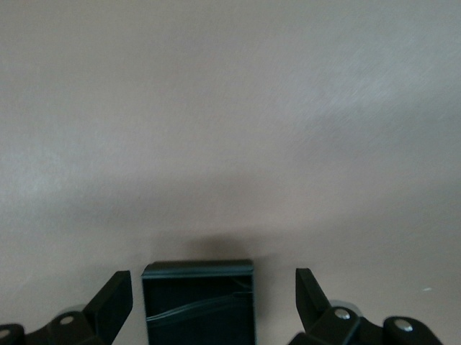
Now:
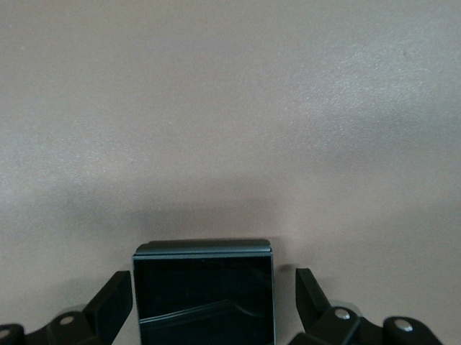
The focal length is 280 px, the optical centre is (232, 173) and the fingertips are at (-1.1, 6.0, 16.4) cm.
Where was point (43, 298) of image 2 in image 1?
[63, 282]
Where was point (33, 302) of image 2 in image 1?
[54, 286]
